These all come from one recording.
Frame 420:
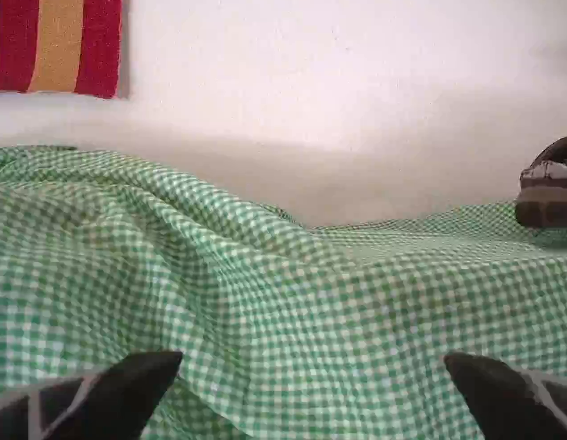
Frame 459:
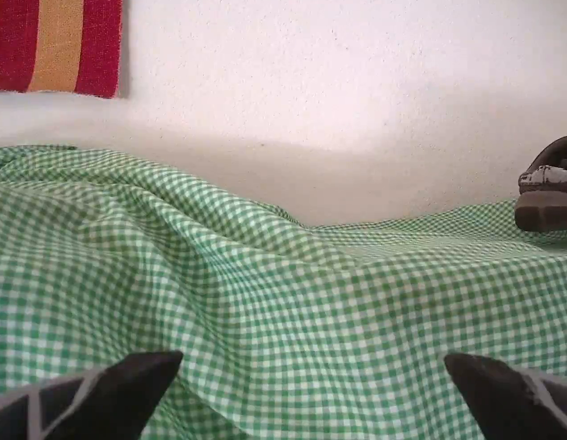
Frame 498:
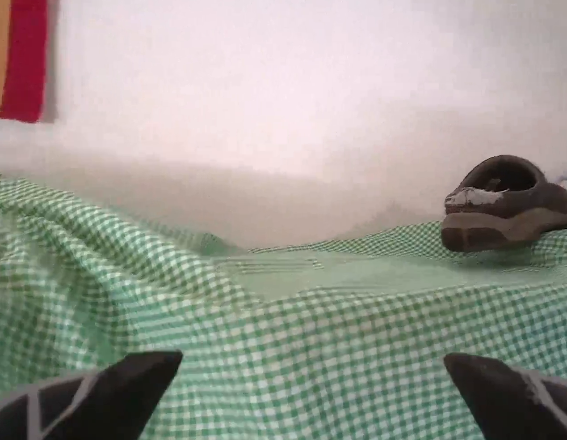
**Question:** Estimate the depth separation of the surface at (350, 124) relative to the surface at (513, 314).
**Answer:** My estimate is 13.3 inches.

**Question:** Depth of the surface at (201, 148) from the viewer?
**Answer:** About 20.3 inches from the camera.

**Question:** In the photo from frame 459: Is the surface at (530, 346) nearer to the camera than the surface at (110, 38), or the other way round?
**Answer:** The surface at (530, 346) is closer.

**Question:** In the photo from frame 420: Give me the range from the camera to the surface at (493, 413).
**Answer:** 3.4 inches from the camera.

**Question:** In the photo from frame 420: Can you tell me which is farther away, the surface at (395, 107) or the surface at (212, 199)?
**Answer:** The surface at (395, 107) sits farther back.

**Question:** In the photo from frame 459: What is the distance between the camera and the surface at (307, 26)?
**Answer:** Close to 20.2 inches.

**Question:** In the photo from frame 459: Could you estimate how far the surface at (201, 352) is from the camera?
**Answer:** The depth is 8.4 inches.

